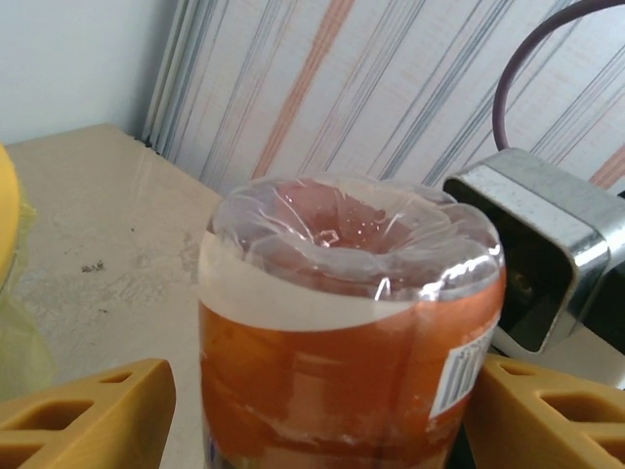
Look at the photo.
The orange bottle @ (342, 293) and the crushed brown-orange plastic bottle @ (351, 323) sit about 0.5 cm from each other.
The depth of point (258, 25) is 69.4 cm.
Point (244, 263) appears at a camera distance of 6.2 cm.
The nearer to the camera, of point (457, 87) and the orange bottle @ (342, 293), is the orange bottle @ (342, 293).
